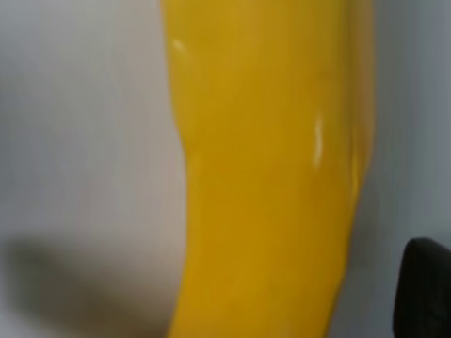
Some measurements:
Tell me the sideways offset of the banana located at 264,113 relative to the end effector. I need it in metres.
0.015m right
